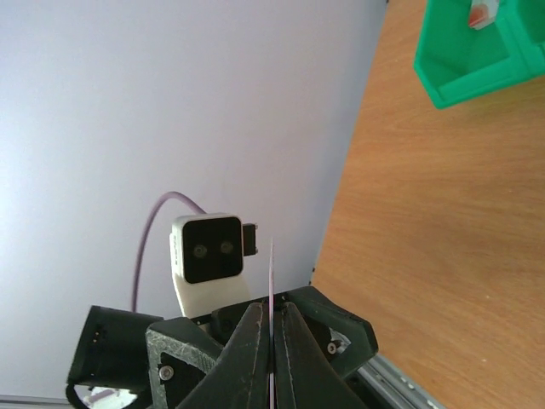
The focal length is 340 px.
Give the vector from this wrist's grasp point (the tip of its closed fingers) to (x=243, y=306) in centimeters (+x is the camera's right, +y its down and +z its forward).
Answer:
(-1.8, 3.2, 11.8)

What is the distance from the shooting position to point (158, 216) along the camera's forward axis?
2.171ft

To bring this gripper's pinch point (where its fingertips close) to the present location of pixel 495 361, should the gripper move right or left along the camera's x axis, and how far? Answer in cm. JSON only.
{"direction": "right", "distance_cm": 21.3}

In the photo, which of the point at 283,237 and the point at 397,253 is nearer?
the point at 397,253

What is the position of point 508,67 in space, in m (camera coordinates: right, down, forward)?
(0.241, -0.136, 0.335)

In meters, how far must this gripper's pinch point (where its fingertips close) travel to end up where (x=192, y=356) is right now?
0.075

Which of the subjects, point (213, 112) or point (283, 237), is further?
point (283, 237)

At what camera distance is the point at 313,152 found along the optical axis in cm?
74.1

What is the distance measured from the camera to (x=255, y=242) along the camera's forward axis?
9.41 inches

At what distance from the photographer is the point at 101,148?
61.9 cm

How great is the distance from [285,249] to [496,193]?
0.457m

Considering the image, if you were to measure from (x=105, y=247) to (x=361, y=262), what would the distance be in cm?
47.9

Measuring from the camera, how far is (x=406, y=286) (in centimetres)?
44.2

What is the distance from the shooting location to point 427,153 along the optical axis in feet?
1.539

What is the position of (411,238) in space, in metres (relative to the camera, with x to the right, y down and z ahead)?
(0.193, 0.049, 0.456)

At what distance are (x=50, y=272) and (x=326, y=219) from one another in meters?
0.568

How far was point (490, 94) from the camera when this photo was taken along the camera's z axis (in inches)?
15.56

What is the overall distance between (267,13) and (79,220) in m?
0.555

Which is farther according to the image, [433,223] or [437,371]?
[433,223]

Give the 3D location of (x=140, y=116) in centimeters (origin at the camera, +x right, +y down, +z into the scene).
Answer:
(-24.5, -16.3, 63.3)

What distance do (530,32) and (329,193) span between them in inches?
19.21

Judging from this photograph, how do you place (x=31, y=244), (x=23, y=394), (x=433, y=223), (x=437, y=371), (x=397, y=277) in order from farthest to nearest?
1. (x=23, y=394)
2. (x=31, y=244)
3. (x=397, y=277)
4. (x=433, y=223)
5. (x=437, y=371)

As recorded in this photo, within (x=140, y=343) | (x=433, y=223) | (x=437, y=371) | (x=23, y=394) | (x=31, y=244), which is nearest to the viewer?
(x=140, y=343)

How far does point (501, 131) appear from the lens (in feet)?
1.211

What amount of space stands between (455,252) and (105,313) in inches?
14.40

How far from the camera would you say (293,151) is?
2.386 feet

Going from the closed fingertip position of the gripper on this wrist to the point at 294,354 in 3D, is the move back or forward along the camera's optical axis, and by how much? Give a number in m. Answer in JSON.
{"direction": "back", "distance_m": 0.032}
